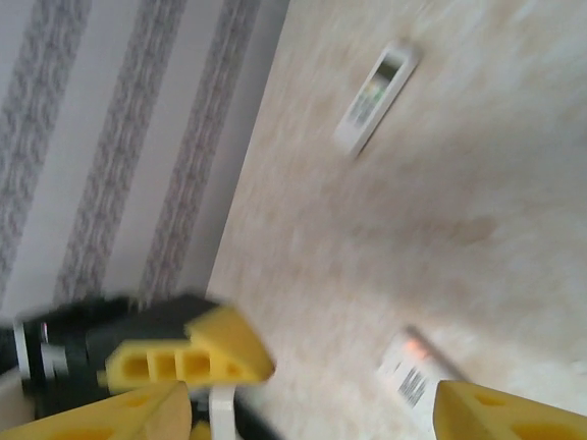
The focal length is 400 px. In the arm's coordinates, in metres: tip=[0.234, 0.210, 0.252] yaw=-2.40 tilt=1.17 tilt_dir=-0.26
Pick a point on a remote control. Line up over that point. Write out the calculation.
Remote control: pixel (376, 95)
Going straight down, the gripper lands: right of the image
Offset right in the image ~ -0.146 m
Offset up in the image ~ 0.351 m
Image right, in the arm's axes = (cos(yaw), sin(yaw)) = (cos(-2.40), sin(-2.40)) = (-0.737, -0.675)
Image up, in the arm's axes = (-sin(yaw), cos(yaw)) = (0.675, -0.737)
Move = offset right * image right + offset up * image up = -0.146 * (-0.737, -0.675) + 0.351 * (0.675, -0.737) = (0.345, -0.160) m
Goal = tip + move = (0.234, 0.210) + (0.345, -0.160) = (0.579, 0.050) m
Distance to move = sqrt(0.345**2 + (-0.160)**2) = 0.380 m
Lined up before moving (within 0.02 m)? 0.380 >= 0.02, so no
